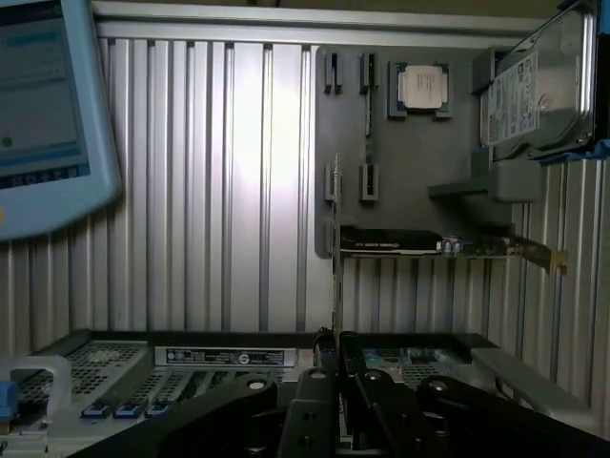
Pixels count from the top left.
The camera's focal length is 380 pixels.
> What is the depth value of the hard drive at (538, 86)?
11.2 inches
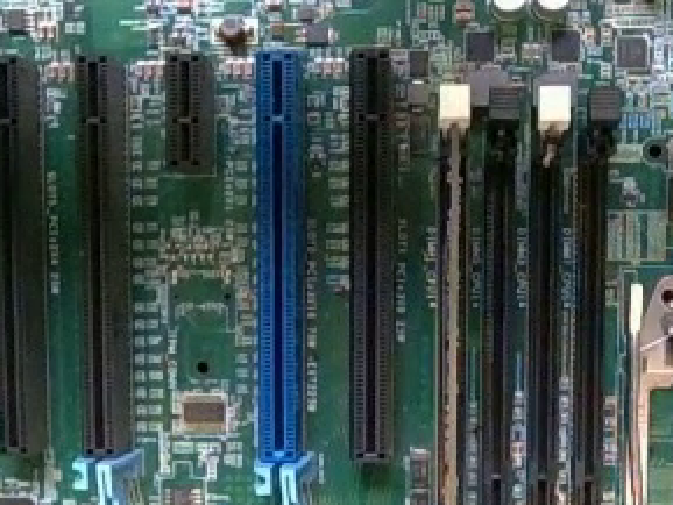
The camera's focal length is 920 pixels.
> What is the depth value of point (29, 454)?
8.2 inches
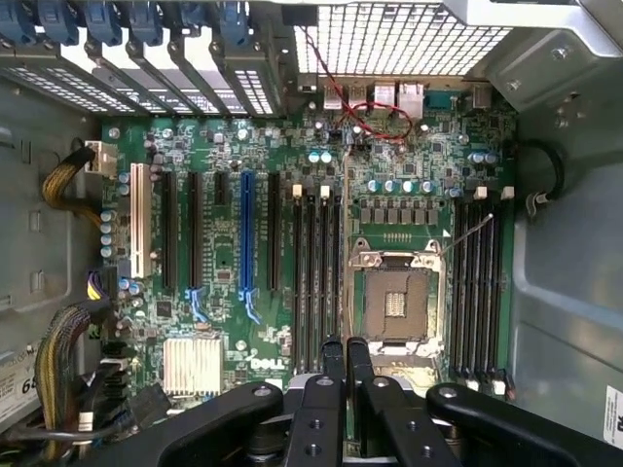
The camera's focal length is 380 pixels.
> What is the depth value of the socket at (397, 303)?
11.8 inches
